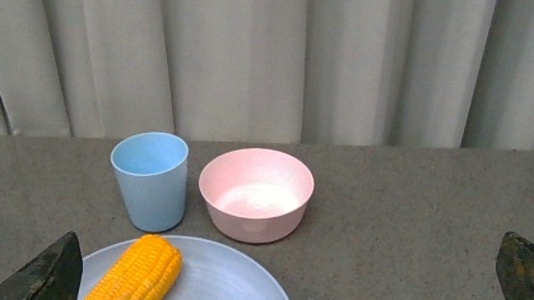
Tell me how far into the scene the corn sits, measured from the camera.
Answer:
0.389 m
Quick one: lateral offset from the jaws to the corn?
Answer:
left: 0.095 m
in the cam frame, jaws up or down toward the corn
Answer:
down
